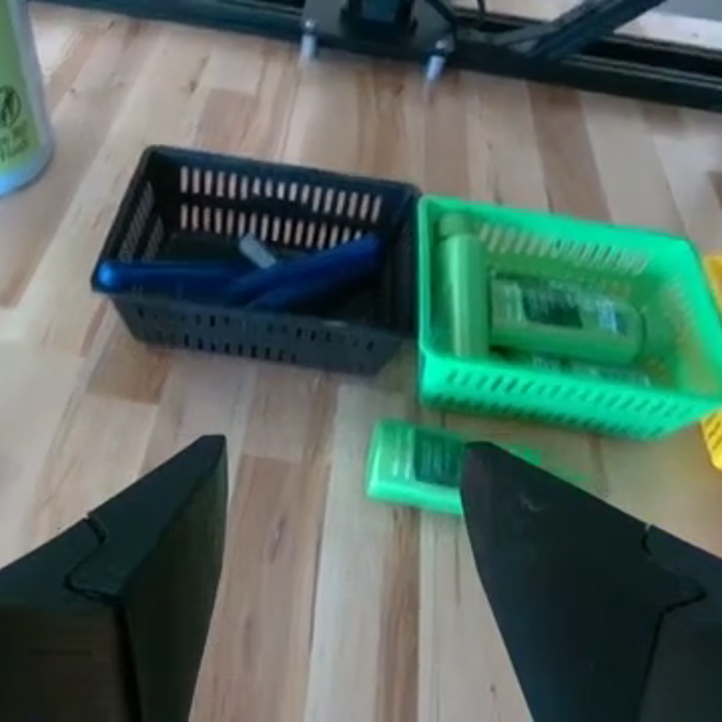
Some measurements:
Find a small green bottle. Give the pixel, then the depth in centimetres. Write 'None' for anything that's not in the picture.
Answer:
x=416, y=466, 29.7 centimetres
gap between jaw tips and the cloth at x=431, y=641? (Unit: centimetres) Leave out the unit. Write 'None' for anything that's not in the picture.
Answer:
None
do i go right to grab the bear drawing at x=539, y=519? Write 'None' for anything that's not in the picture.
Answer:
None
